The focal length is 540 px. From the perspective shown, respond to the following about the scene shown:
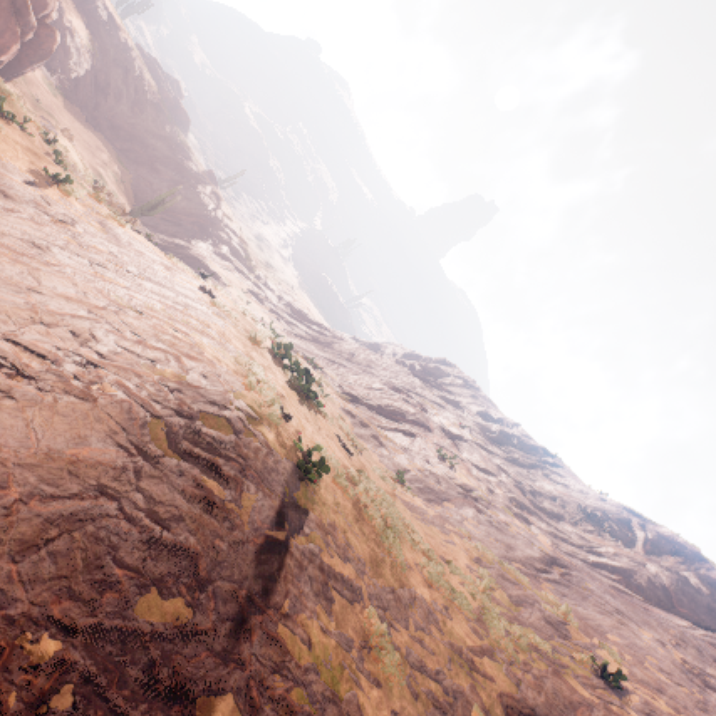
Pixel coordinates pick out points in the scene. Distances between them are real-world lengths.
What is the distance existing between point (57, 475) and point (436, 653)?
6565 millimetres

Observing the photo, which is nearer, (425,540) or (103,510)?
(103,510)

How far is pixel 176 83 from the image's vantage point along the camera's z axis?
6236 centimetres

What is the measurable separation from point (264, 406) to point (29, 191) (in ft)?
25.6

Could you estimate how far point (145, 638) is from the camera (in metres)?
4.82

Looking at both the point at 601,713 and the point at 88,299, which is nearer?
the point at 88,299

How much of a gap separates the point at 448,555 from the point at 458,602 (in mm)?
2920

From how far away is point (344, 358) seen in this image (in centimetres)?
4733

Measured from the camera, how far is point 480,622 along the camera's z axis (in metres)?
11.1

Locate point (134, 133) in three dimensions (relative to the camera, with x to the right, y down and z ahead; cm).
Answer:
(-2362, -2378, 5268)

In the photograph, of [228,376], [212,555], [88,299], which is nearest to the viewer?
[212,555]

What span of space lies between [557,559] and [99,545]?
71.2 feet

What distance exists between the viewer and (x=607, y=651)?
50.7 feet

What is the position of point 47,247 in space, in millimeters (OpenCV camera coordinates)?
(-5459, -1952, 8794)

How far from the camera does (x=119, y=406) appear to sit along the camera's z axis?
6.13 metres

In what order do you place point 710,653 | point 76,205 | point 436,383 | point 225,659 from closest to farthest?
point 225,659
point 76,205
point 710,653
point 436,383

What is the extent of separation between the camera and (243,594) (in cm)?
591

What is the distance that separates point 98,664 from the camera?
4403 mm

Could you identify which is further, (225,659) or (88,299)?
(88,299)

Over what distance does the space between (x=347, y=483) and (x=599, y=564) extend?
83.0ft

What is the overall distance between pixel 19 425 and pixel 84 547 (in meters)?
1.34

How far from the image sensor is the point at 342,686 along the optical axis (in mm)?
6518

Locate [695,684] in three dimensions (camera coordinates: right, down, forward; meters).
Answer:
(9.67, 9.39, 17.62)
